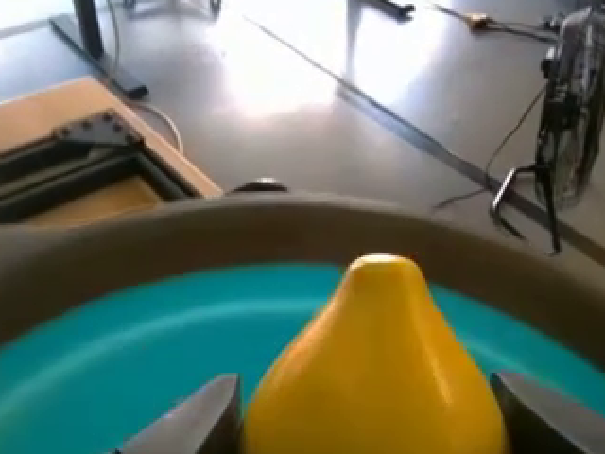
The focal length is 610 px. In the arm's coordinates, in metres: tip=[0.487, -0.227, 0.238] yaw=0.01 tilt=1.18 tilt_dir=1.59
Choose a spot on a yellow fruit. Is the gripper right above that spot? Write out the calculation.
Yellow fruit: pixel (379, 420)
Where the gripper would land: (375, 392)
Offset right in the image ≈ -0.002 m
Offset up in the image ≈ -0.018 m
Image right, in the arm's axes = (cos(yaw), sin(yaw)) = (cos(0.01), sin(0.01)) = (1.000, 0.010)
Image up, in the arm's axes = (-sin(yaw), cos(yaw)) = (-0.010, 1.000)
Move = offset right * image right + offset up * image up = -0.002 * (1.000, 0.010) + (-0.018) * (-0.010, 1.000) = (-0.002, -0.018) m
Target = tip + move = (0.487, -0.227) + (-0.002, -0.018) = (0.485, -0.245) m
Length of the move = sqrt((-0.002)^2 + (-0.018)^2) = 0.018 m
Lined up (within 0.02 m)? 0.018 < 0.02, so yes
